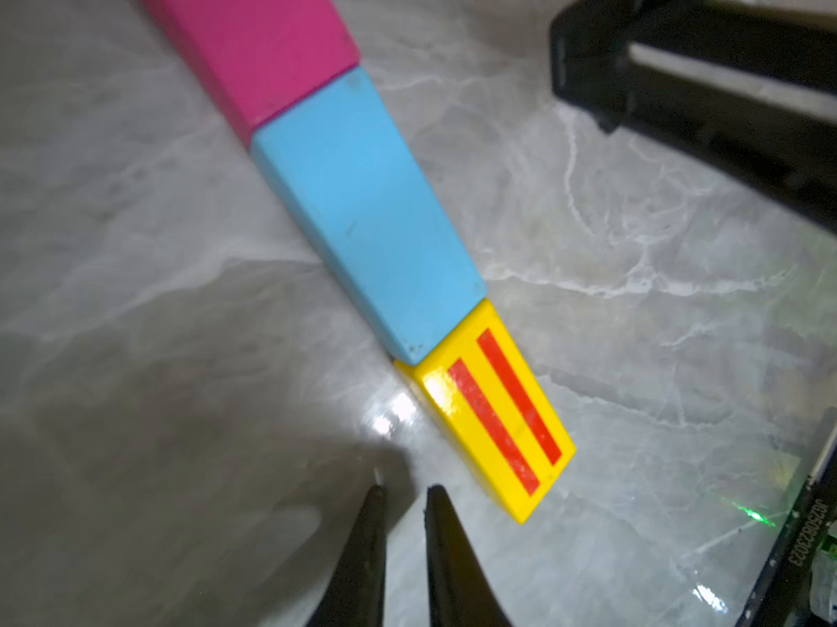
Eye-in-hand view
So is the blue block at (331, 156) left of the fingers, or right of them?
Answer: Left.
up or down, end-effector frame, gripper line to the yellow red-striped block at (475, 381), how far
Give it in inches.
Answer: 1.2 in up.
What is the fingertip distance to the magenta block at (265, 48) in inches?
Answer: Roughly 4.1 in.
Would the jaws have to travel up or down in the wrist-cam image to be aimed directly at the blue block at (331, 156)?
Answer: Up.
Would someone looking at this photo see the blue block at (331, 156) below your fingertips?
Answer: No.
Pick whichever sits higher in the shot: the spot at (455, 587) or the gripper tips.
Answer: The gripper tips.
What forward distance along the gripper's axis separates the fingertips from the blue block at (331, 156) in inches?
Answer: Roughly 0.7 in.
